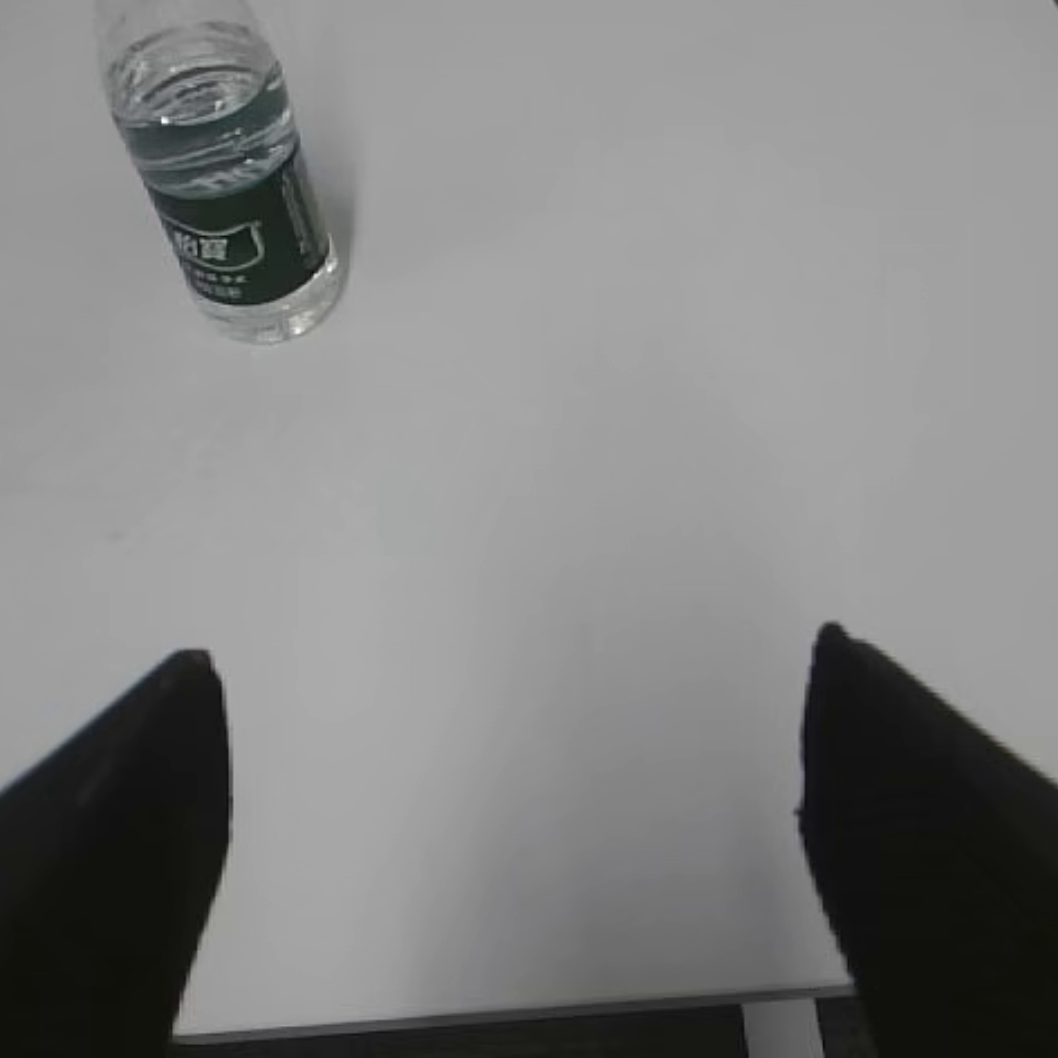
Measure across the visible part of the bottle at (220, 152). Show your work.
Actual span ≈ 5.4 cm
Edges: (143, 176), (295, 129)
Apparent span = √((295 − 143)² + (176 − 129)²) = 159 px
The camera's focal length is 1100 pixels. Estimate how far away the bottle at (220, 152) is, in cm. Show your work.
Distance = focal length × actual span ÷ apparent span = 1100 × 5.4 ÷ 159 = 37.4 cm
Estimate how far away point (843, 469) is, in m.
0.391
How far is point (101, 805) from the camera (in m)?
0.088
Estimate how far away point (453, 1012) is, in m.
0.299
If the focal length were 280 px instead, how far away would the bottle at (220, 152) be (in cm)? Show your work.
Distance = focal length × actual span ÷ apparent span = 280 × 5.4 ÷ 159 = 9.5 cm
